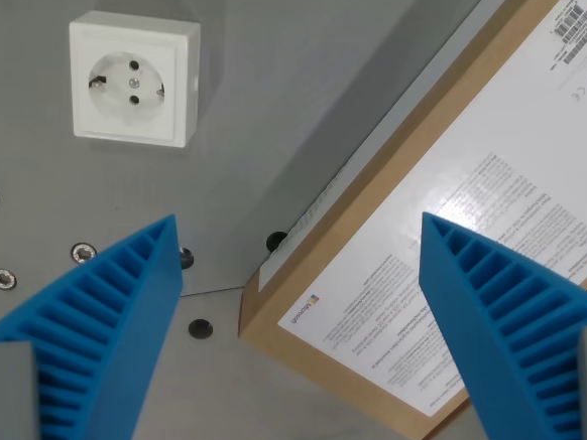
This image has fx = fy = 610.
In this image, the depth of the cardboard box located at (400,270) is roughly 36.4 cm.
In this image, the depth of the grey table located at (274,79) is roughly 37.6 cm.
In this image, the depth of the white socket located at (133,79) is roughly 34.3 cm.
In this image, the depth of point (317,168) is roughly 40.1 cm.
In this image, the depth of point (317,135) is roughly 39.1 cm.
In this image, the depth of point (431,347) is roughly 38.7 cm.
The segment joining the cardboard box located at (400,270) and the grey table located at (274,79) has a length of 14.0 cm.
